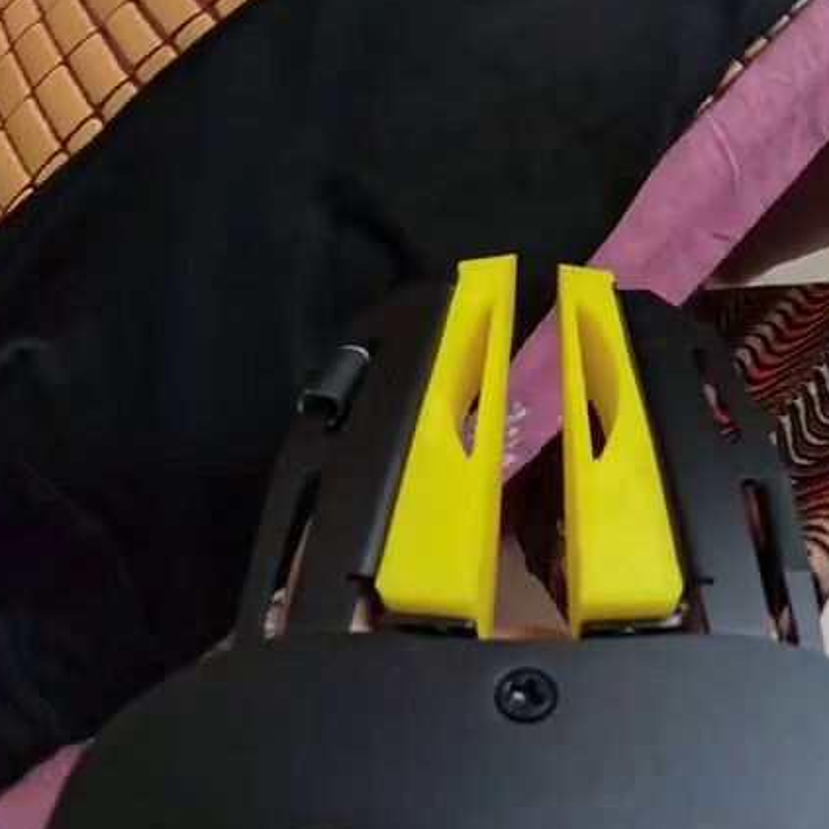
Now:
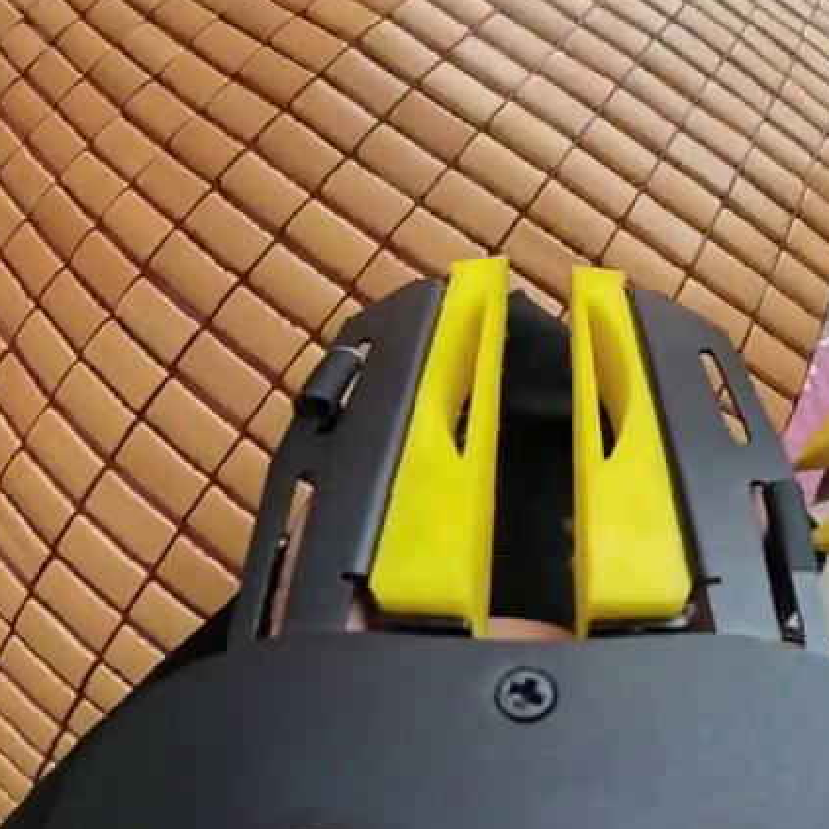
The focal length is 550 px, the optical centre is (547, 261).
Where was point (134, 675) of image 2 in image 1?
out of view
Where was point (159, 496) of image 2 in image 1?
out of view
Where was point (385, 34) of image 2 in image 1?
out of view
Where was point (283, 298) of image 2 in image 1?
out of view
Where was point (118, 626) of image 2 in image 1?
out of view
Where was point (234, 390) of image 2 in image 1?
out of view
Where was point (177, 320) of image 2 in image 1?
out of view
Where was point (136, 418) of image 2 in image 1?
out of view
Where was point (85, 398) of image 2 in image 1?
out of view
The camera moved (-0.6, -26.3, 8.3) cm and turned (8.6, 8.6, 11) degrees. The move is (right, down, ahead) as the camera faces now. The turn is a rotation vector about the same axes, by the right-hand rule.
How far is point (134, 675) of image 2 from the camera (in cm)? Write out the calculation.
In image 1: out of view, so can't triangulate
Depth ~ 15.3 cm
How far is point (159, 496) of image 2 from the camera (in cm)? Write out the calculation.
In image 1: out of view, so can't triangulate
Depth ~ 18.6 cm
